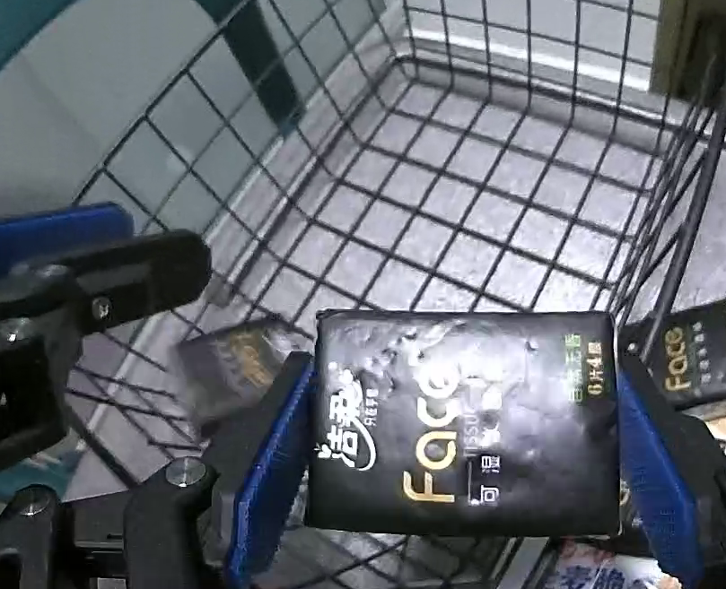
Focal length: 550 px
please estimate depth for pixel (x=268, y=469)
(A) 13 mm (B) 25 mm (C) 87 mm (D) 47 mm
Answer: C
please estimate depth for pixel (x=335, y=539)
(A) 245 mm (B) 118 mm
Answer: A
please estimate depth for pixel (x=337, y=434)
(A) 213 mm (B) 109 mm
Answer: B
